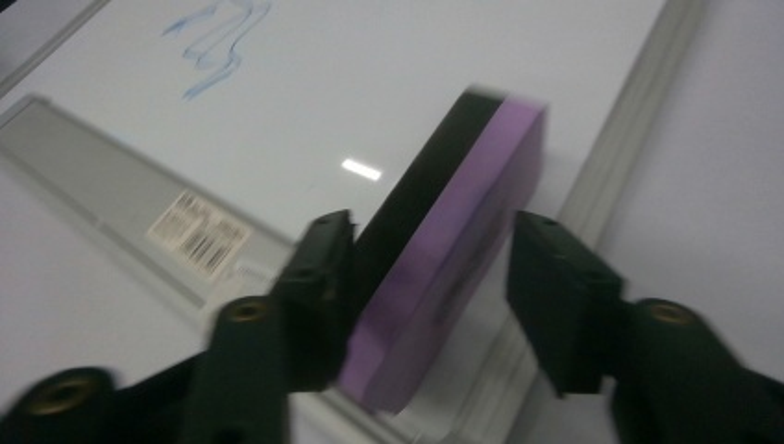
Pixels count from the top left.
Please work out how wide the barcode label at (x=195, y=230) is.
1.3 in.
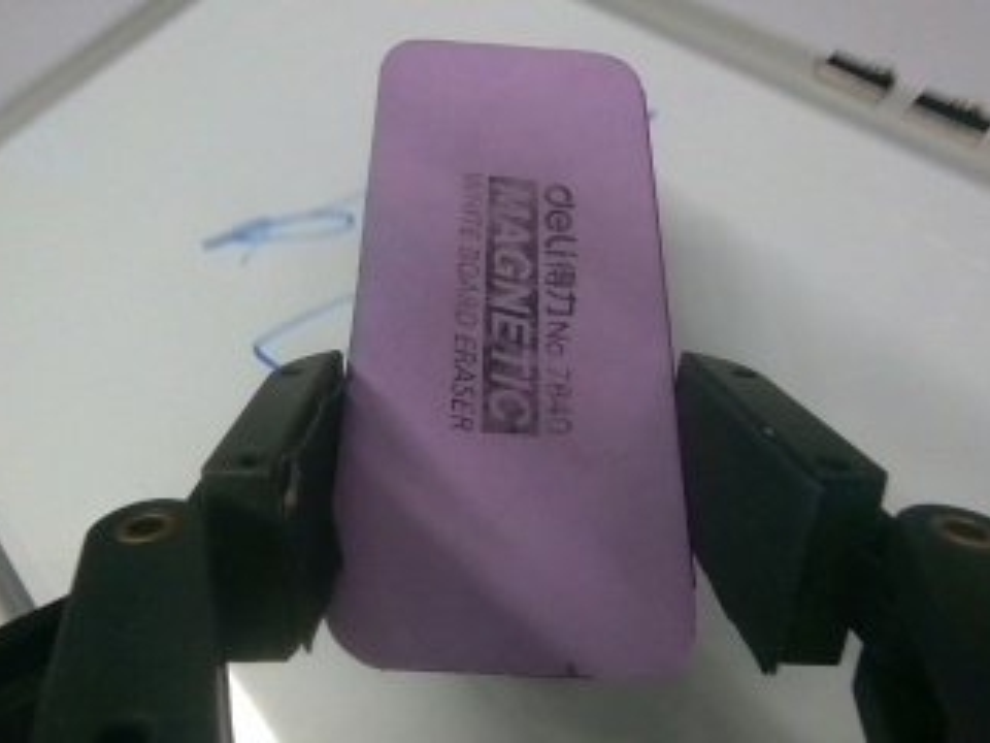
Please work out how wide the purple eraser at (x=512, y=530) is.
1.8 in.
